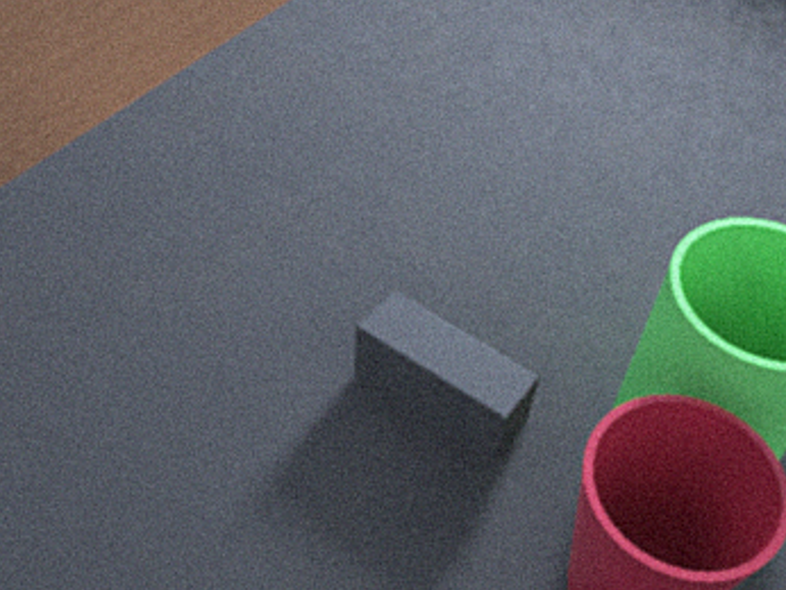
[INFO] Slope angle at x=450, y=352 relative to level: 0°
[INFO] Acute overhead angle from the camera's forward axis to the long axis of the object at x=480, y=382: 57°
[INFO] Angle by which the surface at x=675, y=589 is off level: 83°
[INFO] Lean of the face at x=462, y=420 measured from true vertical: 0°
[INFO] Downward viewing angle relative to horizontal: 50°
